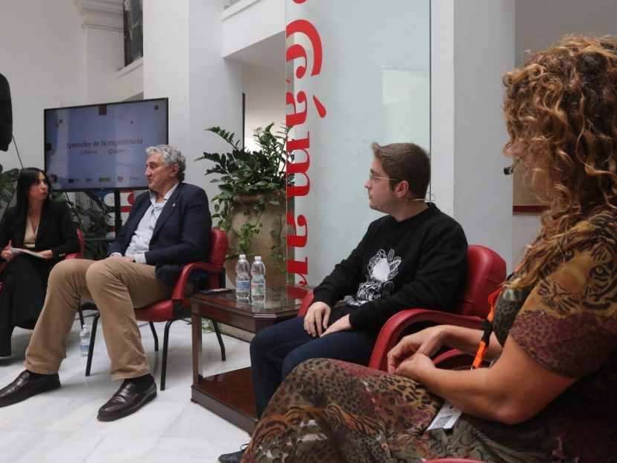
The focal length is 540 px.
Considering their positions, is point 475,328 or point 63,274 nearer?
point 475,328

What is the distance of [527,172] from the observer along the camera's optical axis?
1.02m

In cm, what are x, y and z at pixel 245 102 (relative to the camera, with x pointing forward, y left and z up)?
(751, 88, 181)

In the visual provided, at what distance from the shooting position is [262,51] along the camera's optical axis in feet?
15.8

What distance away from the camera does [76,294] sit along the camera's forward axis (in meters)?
2.82

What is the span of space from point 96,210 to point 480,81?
4792mm

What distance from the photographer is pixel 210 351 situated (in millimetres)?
3601

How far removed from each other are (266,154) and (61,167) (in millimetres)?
1962

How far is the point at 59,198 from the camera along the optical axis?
5.28 m

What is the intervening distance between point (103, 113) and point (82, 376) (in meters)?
2.41

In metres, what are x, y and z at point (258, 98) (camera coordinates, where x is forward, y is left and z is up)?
(7.23, 0.68, 1.80)

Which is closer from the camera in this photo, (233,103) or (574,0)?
(574,0)

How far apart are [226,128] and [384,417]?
14.2ft

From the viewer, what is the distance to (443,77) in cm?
249

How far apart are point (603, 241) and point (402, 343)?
72 centimetres

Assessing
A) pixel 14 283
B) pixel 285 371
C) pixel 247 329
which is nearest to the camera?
pixel 285 371

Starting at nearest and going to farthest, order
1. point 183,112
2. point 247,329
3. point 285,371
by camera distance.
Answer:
1. point 285,371
2. point 247,329
3. point 183,112

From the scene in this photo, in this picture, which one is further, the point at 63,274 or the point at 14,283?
the point at 14,283

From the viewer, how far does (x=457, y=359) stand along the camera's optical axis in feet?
4.83

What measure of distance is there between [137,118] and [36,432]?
2784mm

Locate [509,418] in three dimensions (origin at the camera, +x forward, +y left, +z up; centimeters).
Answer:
(90, -34, -31)

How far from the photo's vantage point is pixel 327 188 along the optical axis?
3148 mm

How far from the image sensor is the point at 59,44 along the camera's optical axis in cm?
675
